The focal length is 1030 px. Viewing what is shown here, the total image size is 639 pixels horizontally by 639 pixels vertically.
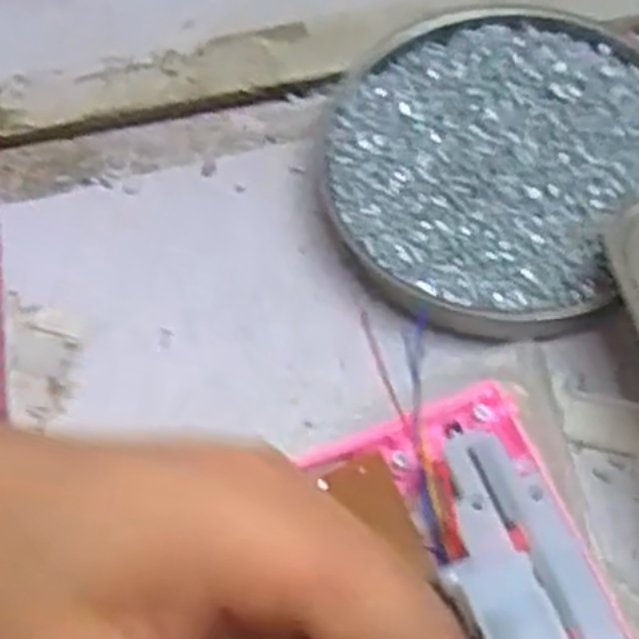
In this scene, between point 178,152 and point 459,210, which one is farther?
point 178,152

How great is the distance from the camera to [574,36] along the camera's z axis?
1.312ft

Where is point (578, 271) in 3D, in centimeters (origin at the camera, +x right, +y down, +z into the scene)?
(8.9, -1.6, 35.2)

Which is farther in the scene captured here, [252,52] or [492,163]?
[252,52]

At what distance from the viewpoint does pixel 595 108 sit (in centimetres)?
38.6

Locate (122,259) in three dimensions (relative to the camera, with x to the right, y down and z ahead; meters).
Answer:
(-0.075, -0.022, 0.396)

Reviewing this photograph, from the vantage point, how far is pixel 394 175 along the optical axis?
382 mm

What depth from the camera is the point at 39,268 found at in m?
0.394

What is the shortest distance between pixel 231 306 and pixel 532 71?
144 mm

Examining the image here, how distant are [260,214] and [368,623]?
0.784ft

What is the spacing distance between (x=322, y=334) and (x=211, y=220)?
6.9cm

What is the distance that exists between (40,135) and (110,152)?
0.094 ft

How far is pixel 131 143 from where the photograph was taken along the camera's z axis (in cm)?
42.2

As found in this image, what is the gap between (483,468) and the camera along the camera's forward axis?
28.5cm

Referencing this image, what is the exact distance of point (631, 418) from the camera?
1.121 ft

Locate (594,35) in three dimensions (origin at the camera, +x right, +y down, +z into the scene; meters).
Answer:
(0.105, -0.107, 0.401)

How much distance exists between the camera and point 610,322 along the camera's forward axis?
0.364 m

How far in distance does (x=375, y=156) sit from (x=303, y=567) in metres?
0.227

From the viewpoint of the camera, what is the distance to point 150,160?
418 mm

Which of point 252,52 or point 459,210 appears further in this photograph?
point 252,52

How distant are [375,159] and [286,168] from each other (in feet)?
0.138
